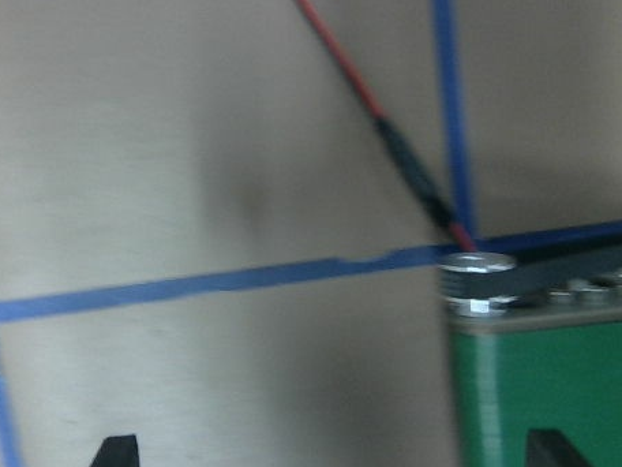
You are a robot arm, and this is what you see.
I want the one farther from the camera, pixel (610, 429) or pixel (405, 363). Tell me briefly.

Between pixel (610, 429) and pixel (405, 363), the more distant from the lens is pixel (405, 363).

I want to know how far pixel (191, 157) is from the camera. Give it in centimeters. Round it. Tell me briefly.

Pixel (191, 157) appears at a camera distance of 29cm.

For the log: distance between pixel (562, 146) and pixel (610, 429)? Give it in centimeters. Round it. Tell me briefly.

Measured in 3D, the distance from pixel (562, 146) to pixel (610, 429) is 13cm.

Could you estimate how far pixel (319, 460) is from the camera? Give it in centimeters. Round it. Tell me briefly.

In camera coordinates, pixel (319, 460) has a depth of 33cm.

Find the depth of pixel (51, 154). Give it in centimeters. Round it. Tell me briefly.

Pixel (51, 154) is at a depth of 28cm.

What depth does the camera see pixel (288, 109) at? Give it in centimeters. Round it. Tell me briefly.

The camera is separated from pixel (288, 109) by 30cm.

